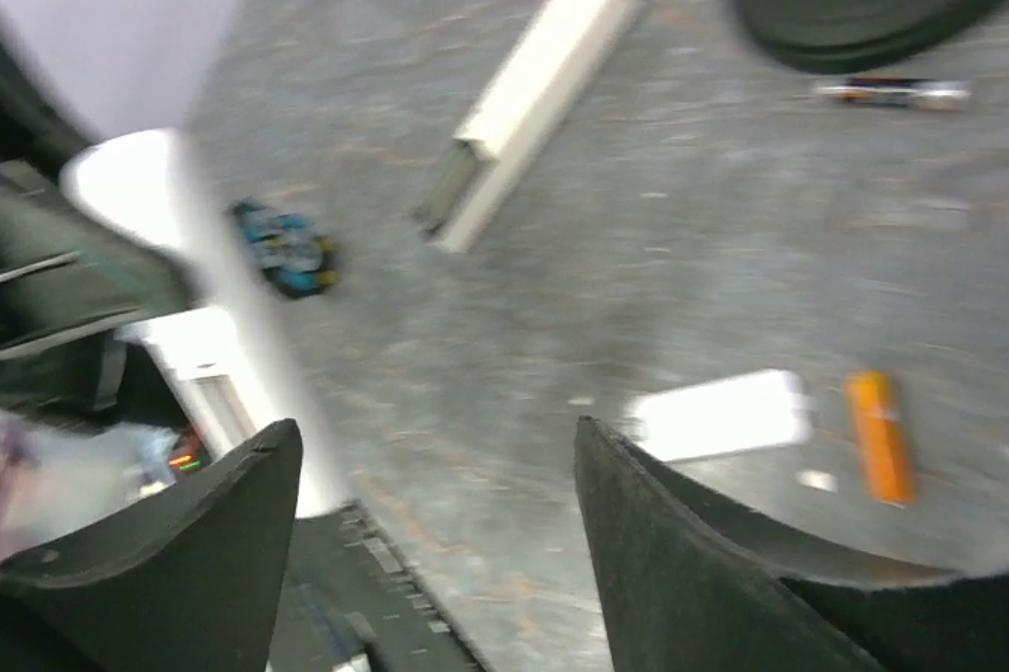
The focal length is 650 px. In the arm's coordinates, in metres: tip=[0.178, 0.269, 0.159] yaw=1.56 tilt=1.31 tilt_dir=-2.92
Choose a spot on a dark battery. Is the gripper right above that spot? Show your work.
Dark battery: pixel (914, 92)
Going straight down, the gripper lands at: (686, 493)
Offset right in the image ≈ 0.102 m
Offset up in the image ≈ 0.125 m
Image right, in the arm's axes = (cos(yaw), sin(yaw)) = (cos(1.56), sin(1.56)) = (0.011, 1.000)
Image up, in the arm's axes = (-sin(yaw), cos(yaw)) = (-1.000, 0.011)
Move = offset right × image right + offset up × image up = 0.102 × (0.011, 1.000) + 0.125 × (-1.000, 0.011) = (-0.124, 0.103) m
Target = tip + move = (0.178, 0.269) + (-0.124, 0.103) = (0.054, 0.372) m
Distance to move = √((-0.124)² + 0.103²) = 0.161 m
Lined up (within 0.02 m)? 0.161 ≥ 0.02, so no
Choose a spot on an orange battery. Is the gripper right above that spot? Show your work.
Orange battery: pixel (870, 387)
Going straight down, the gripper lands at: (686, 493)
Offset right in the image ≈ 0.069 m
Offset up in the image ≈ 0.027 m
Image right, in the arm's axes = (cos(yaw), sin(yaw)) = (cos(1.56), sin(1.56)) = (0.011, 1.000)
Image up, in the arm's axes = (-sin(yaw), cos(yaw)) = (-1.000, 0.011)
Move = offset right × image right + offset up × image up = 0.069 × (0.011, 1.000) + 0.027 × (-1.000, 0.011) = (-0.026, 0.069) m
Target = tip + move = (0.178, 0.269) + (-0.026, 0.069) = (0.152, 0.338) m
Distance to move = √((-0.026)² + 0.069²) = 0.074 m
Lined up (within 0.02 m)? 0.074 ≥ 0.02, so no
